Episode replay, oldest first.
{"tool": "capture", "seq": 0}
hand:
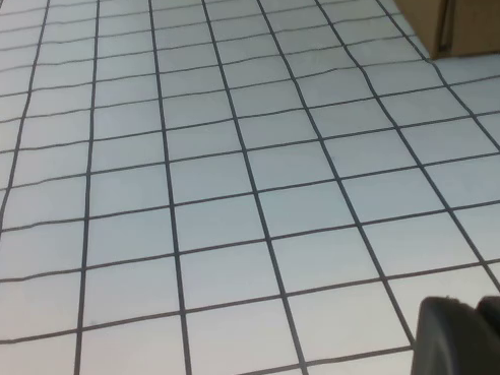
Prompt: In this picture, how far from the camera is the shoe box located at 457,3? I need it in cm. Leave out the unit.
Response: 41.1

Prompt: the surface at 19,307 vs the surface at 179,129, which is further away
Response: surface at 179,129

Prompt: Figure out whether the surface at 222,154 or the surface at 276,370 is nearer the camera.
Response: surface at 276,370

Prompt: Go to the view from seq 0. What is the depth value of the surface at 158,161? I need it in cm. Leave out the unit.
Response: 36.4

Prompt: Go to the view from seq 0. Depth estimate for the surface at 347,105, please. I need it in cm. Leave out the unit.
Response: 40.0

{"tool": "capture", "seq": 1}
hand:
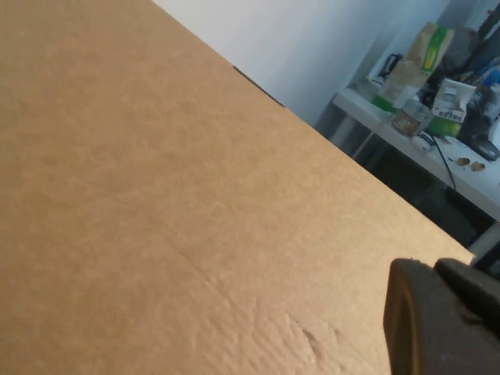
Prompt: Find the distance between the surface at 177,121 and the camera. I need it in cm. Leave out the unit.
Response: 25.3

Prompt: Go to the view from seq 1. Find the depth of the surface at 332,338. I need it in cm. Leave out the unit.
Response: 18.5

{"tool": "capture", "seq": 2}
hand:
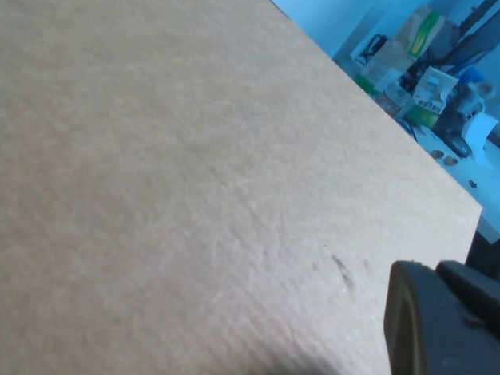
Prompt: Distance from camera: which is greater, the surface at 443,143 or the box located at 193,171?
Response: surface at 443,143

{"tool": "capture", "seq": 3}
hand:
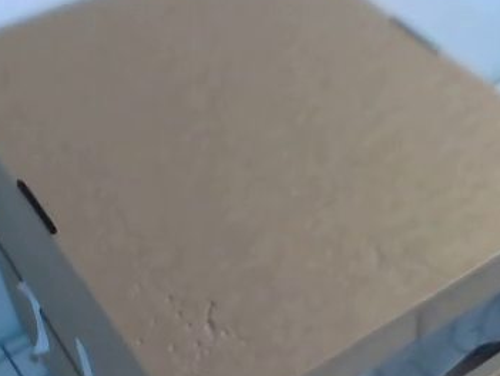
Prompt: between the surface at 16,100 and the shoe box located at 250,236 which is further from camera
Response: surface at 16,100

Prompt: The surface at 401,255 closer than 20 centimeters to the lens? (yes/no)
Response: no

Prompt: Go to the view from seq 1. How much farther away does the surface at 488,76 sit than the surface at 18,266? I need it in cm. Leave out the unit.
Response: 185.8

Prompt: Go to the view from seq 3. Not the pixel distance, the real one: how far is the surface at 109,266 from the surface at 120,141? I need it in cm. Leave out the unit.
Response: 10.1

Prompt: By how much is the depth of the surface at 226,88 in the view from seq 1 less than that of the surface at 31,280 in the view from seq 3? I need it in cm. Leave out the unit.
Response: 27.6

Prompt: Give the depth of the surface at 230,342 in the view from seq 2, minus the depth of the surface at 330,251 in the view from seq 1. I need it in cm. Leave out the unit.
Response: -11.6

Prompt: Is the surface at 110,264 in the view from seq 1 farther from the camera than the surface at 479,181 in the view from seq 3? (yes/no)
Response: no

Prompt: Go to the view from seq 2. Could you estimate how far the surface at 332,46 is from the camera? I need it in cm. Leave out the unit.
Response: 135.4

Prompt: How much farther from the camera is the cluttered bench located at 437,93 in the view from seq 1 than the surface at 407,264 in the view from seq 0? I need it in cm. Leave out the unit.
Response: 117.9

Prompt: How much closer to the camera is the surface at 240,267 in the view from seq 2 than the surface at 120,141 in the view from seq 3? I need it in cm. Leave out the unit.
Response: 40.5

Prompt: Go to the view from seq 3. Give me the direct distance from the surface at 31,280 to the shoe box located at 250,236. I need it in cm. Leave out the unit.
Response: 18.4

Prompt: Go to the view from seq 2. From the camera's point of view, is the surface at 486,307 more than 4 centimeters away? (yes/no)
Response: yes

